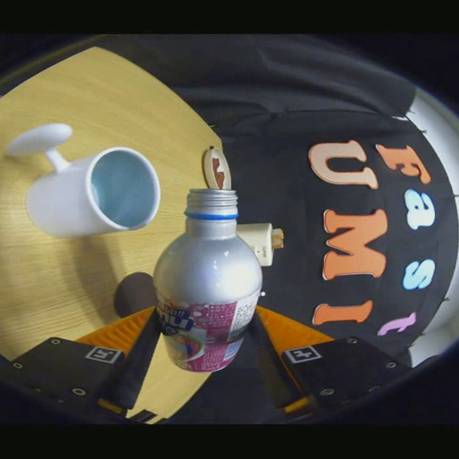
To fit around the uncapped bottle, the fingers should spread 56 mm.
